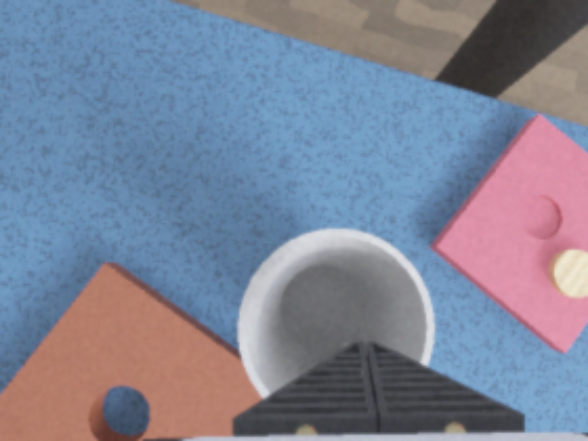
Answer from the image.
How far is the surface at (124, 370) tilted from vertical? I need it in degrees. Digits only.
90
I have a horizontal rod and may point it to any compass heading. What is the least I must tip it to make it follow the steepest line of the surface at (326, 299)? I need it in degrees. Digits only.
0
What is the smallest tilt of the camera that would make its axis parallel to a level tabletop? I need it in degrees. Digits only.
85
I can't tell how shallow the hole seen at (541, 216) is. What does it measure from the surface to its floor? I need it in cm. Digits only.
0.5
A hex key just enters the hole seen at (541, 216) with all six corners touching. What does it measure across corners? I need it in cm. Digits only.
2.7
